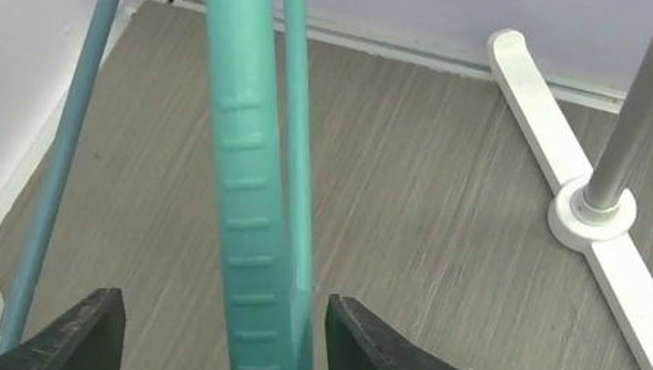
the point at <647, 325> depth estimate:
19.1 inches
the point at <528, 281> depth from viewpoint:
20.8 inches
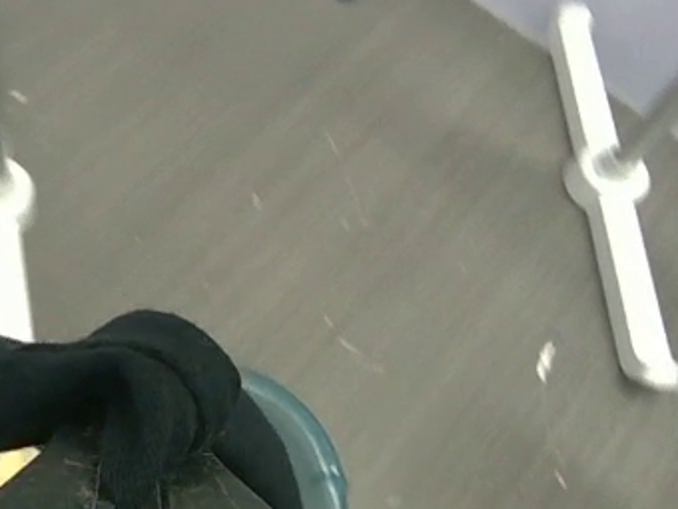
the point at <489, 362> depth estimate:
26.6 inches
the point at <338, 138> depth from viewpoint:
29.3 inches
